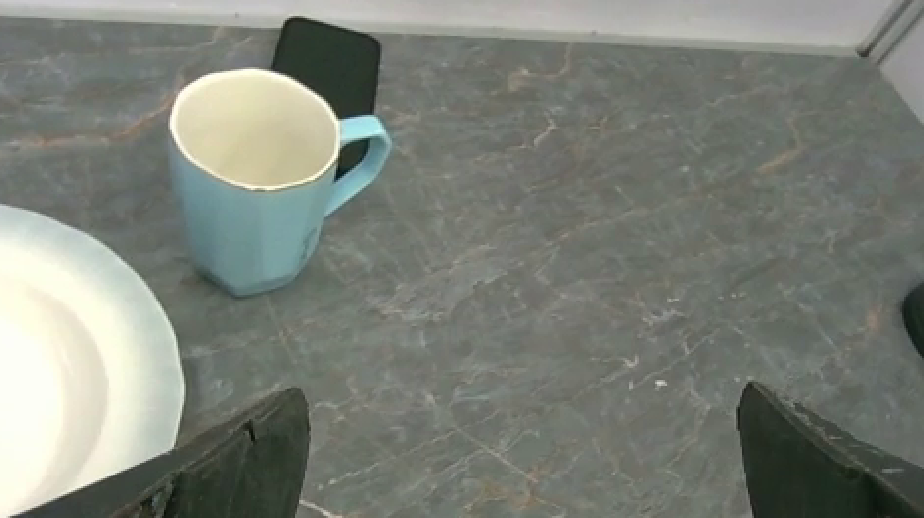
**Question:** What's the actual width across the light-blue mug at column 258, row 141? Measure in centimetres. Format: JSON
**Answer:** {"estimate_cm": 9.3}

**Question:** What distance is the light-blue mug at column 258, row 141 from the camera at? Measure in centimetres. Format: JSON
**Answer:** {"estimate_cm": 42.7}

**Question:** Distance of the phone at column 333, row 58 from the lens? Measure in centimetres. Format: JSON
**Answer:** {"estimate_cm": 58.1}

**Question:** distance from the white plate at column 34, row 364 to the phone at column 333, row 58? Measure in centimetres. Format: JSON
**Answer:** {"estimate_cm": 32.4}

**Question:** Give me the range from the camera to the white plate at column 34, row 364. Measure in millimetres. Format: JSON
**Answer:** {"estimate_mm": 348}

